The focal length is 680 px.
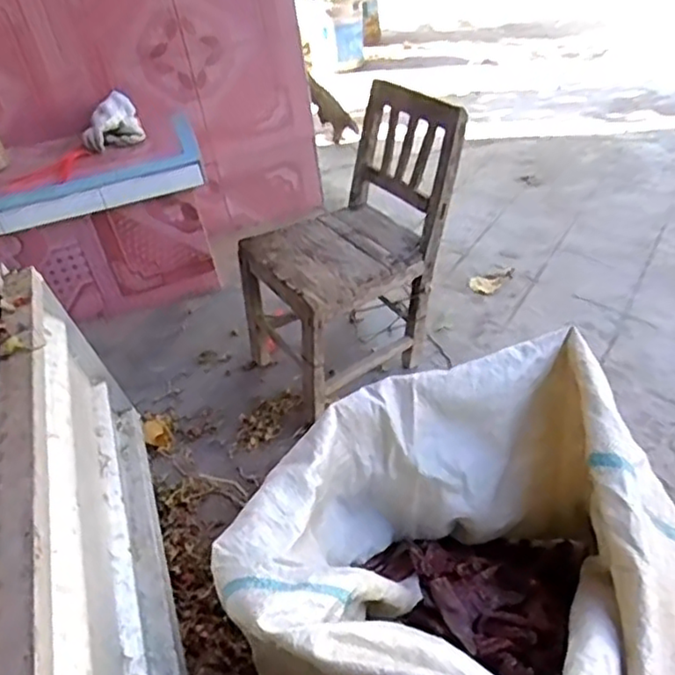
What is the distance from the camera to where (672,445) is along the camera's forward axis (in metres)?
1.288

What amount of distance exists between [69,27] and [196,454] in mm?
1079

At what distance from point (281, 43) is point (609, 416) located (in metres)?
1.314

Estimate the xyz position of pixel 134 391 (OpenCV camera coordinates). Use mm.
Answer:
(-466, 124, 1548)

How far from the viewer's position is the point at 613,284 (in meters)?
1.664

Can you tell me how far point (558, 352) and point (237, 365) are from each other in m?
0.846

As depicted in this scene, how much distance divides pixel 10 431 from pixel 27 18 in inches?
53.65

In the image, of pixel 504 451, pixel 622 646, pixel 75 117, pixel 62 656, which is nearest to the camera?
pixel 62 656

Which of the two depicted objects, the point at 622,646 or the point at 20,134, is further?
the point at 20,134

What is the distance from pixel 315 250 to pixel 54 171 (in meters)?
0.705

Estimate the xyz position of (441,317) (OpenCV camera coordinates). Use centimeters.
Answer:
(24.5, -4.6, 158.8)

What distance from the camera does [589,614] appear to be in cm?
78.4

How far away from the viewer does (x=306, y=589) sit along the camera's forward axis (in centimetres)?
65.9

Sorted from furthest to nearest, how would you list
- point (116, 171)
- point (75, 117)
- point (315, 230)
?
point (75, 117), point (116, 171), point (315, 230)

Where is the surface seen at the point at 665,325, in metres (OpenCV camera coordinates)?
(0.752, -0.027, 1.549)

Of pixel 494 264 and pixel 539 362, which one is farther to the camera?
pixel 494 264

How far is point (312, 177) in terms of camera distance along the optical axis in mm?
1978

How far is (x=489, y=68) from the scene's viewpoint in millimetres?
2599

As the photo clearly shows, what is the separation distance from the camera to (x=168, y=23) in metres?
1.669

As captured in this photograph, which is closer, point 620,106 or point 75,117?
point 75,117

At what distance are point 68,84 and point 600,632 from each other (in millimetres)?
1671

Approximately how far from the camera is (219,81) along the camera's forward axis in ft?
5.799

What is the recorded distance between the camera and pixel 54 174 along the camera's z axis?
5.250 feet
